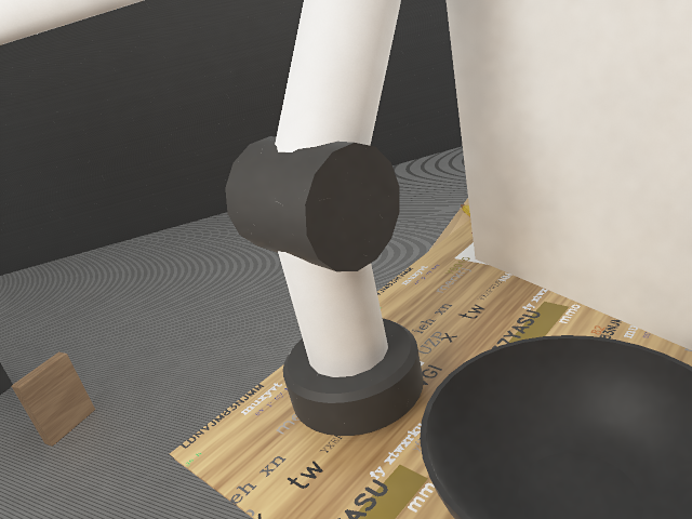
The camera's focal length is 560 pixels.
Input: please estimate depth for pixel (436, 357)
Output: I'd estimate 16.2 inches.
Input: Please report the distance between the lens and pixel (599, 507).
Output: Maybe 10.8 inches.
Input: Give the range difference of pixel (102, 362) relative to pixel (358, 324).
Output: 74.2 inches, approximately.
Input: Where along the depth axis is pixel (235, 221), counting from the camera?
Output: Maybe 13.4 inches.
